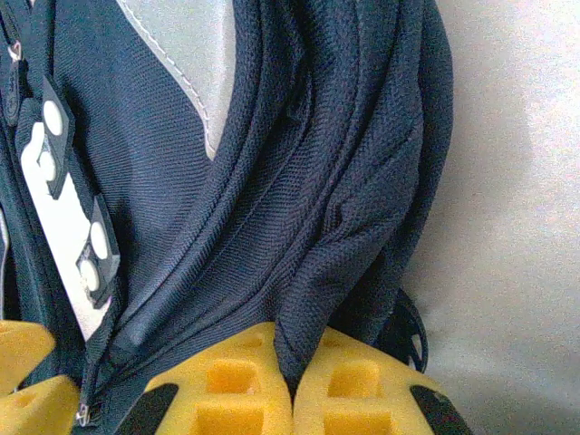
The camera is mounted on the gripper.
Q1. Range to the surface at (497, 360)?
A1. About 3.4 in

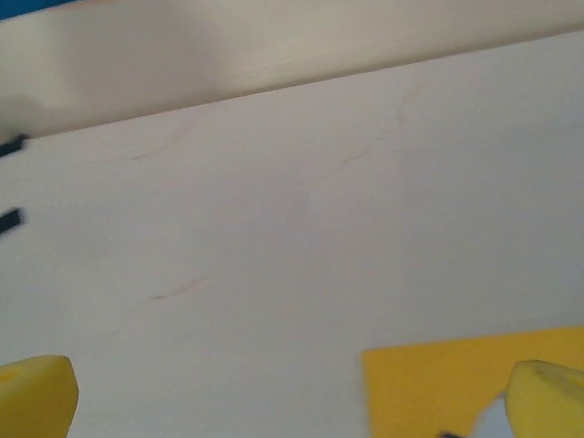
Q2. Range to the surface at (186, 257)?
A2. About 13.4 in

